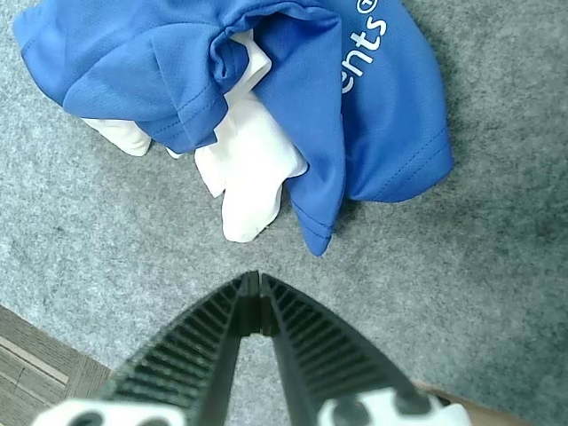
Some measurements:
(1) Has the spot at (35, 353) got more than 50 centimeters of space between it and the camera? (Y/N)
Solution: Y
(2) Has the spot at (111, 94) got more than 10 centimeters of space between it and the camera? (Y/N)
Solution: Y
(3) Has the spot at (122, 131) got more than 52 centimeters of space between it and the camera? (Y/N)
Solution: N
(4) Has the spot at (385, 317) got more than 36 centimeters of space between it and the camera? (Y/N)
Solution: N
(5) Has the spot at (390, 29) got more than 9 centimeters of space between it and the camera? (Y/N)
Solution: Y
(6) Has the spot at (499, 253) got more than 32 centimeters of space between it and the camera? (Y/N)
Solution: N
